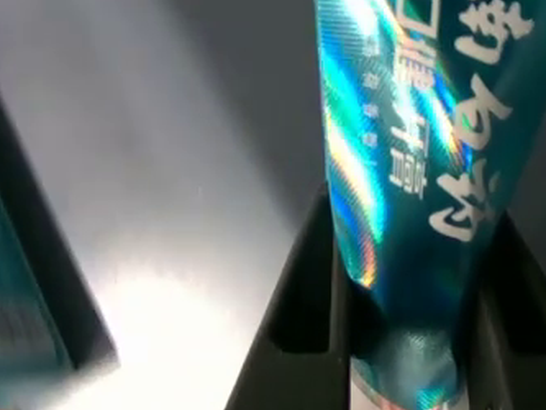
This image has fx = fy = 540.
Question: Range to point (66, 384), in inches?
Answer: It's about 8.9 in away.

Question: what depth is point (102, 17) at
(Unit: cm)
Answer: It's about 26.4 cm away.

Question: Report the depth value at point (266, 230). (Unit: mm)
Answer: It's about 234 mm away.

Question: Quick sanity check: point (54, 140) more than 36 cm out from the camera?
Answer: No.

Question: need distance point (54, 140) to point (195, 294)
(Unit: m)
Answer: Roughly 0.092 m.

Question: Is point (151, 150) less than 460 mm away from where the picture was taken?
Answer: Yes.

